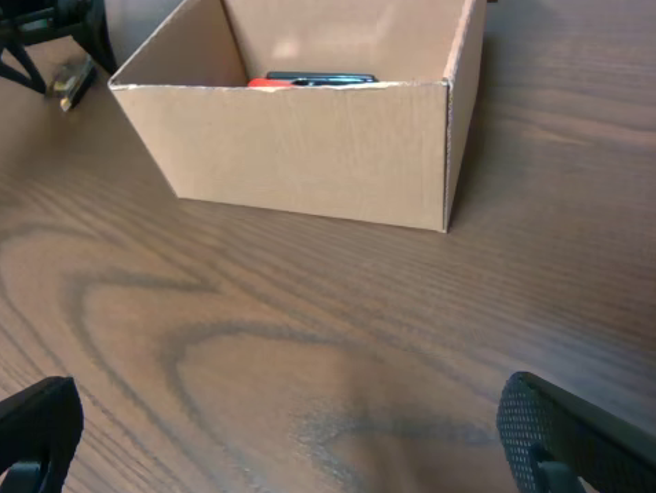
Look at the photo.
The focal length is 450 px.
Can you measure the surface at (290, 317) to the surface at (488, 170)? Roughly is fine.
They're about 6 inches apart.
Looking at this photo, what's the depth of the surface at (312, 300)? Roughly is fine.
Around 10 inches.
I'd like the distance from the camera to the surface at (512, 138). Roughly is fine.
About 12 inches from the camera.
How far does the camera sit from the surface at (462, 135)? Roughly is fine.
I'd estimate 11 inches.
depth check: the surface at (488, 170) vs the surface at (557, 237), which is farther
The surface at (488, 170) lies farther out.
